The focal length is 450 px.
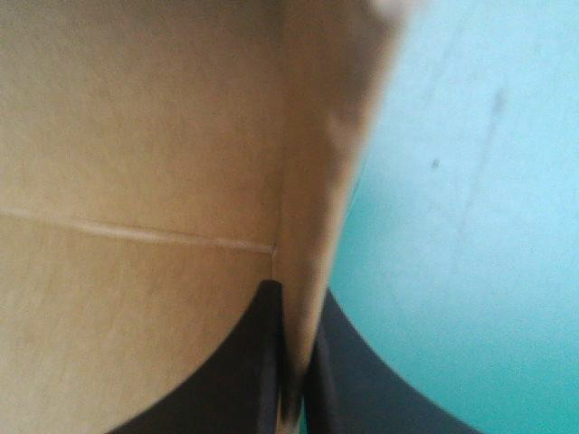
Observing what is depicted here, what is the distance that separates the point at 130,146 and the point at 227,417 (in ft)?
0.56

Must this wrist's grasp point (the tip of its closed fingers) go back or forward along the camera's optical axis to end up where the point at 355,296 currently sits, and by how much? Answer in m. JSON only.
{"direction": "forward", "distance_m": 0.095}

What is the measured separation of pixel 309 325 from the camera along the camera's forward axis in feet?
0.31

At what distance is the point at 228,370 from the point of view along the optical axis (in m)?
0.08

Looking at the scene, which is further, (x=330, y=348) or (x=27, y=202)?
(x=27, y=202)

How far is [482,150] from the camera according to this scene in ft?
0.66

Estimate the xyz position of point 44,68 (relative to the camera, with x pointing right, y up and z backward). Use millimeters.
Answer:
(-109, 57, -201)

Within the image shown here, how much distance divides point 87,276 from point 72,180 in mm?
46

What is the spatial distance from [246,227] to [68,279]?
88 millimetres

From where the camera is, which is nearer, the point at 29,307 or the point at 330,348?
the point at 330,348

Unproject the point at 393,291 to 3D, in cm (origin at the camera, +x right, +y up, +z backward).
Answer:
(5.0, -4.6, -21.6)

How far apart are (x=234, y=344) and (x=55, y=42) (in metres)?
0.17

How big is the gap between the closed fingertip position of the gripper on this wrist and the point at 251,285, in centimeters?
9.2

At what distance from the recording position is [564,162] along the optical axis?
201 mm

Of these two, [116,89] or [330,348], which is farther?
[116,89]

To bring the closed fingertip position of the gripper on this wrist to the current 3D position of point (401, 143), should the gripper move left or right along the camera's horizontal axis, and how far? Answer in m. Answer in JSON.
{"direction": "right", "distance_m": 0.050}

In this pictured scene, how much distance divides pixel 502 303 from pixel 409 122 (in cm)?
9.7

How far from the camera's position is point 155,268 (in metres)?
0.21

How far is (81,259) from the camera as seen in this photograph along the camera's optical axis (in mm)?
217

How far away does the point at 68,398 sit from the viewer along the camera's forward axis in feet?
0.66

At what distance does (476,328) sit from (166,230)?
15.7cm

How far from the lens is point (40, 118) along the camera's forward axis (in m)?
0.21

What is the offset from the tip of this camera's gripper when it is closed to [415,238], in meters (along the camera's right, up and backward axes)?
(0.059, 0.012, -0.089)

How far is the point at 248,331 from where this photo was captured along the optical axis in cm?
9.1

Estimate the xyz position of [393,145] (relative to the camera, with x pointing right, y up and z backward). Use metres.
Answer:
(0.048, 0.023, -0.204)
